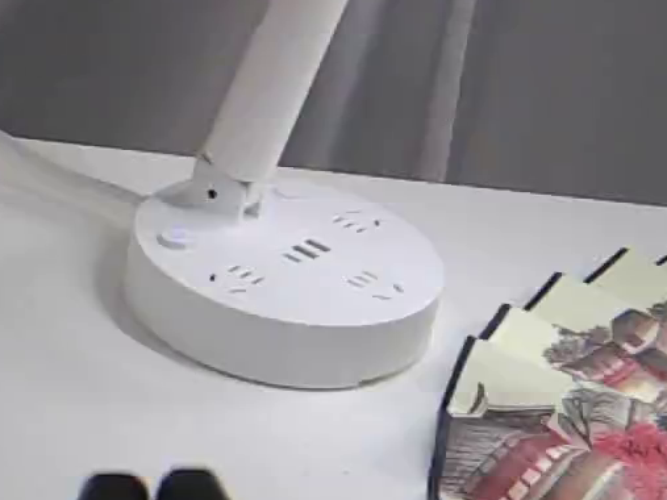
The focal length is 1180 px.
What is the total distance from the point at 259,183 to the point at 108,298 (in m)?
0.089

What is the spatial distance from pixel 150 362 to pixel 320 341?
0.071 meters

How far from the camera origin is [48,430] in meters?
0.438

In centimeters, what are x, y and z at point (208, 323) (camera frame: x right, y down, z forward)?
(-5.2, 3.1, 49.5)

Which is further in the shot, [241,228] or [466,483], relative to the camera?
[241,228]

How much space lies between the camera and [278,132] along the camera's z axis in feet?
1.769

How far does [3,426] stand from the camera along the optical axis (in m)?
0.434

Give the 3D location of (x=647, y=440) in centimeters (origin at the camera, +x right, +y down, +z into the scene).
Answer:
(12.6, 7.8, 51.3)

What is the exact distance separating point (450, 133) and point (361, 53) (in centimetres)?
14.0

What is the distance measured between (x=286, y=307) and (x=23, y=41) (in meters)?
0.959

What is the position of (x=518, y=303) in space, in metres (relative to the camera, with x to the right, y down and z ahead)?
(0.089, 0.026, 0.603)

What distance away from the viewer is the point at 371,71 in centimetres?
135.4

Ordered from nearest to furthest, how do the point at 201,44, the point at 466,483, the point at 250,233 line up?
the point at 466,483 < the point at 250,233 < the point at 201,44

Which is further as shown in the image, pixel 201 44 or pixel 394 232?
pixel 201 44

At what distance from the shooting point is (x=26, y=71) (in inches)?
53.86

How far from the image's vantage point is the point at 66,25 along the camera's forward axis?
1.346 m

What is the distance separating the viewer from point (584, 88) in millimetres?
1368

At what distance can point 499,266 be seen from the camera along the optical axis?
0.635m

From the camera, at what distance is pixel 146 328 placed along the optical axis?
1.693 feet

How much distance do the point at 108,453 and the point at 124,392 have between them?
4.1 centimetres

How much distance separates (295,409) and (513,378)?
105 mm

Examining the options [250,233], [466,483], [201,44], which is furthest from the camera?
[201,44]
